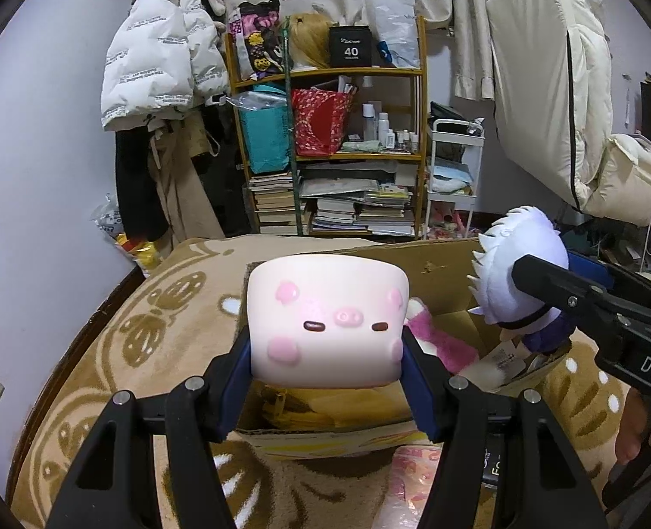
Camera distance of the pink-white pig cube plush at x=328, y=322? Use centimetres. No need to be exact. 9 centimetres
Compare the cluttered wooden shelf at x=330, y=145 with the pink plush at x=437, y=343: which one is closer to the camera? the pink plush
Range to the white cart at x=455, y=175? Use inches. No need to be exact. 35 inches
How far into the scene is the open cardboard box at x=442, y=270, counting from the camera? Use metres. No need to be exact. 0.25 metres
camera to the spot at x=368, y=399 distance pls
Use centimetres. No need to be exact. 15 centimetres
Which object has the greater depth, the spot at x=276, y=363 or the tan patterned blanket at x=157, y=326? the tan patterned blanket at x=157, y=326
